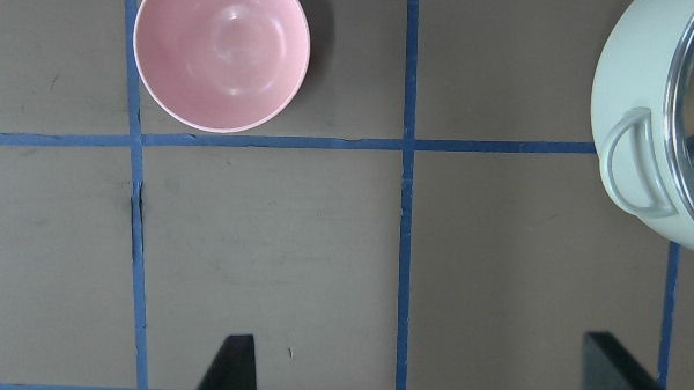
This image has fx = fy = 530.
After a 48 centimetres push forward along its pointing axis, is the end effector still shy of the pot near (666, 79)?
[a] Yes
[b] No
b
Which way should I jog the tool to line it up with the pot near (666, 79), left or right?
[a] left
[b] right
b
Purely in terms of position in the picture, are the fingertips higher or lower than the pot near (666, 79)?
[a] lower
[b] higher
a
